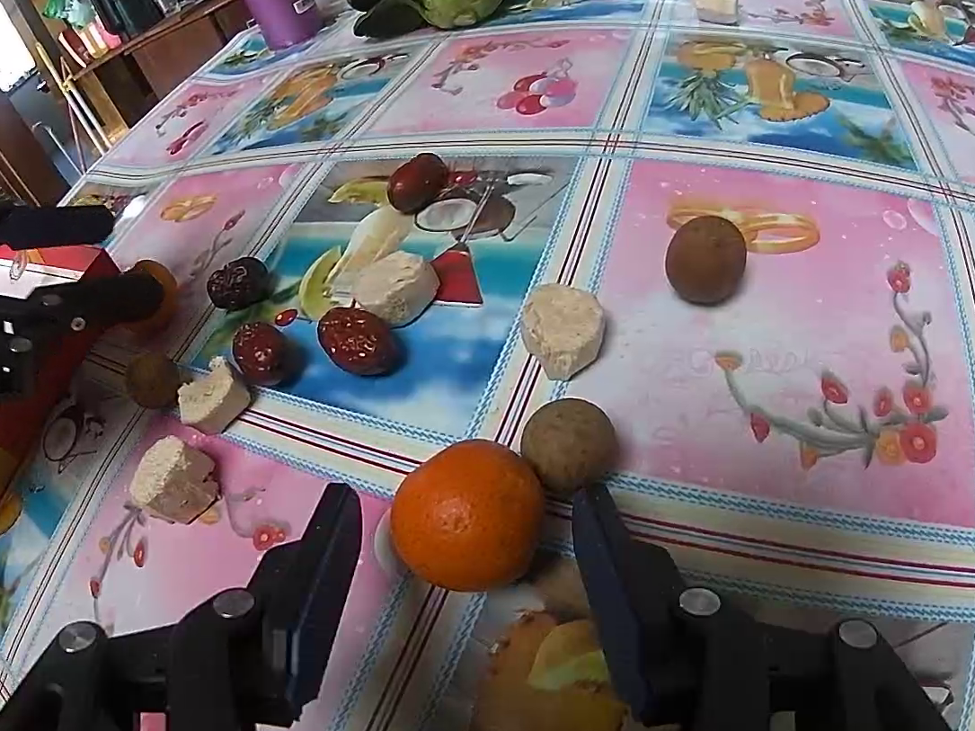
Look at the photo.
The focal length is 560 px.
### To be placed on the small orange at pixel (465,521), does the brown round fruit at pixel (704,266) have to go down or up in the frame?
A: up
B: down
B: down

### Direction check: does moving the small orange at pixel (465,521) to the brown round fruit at pixel (704,266) mean going left or right in the image?
A: left
B: right
B: right

### Does the small orange at pixel (465,521) come in wider than 1.9 cm?
A: Yes
B: No
A: Yes

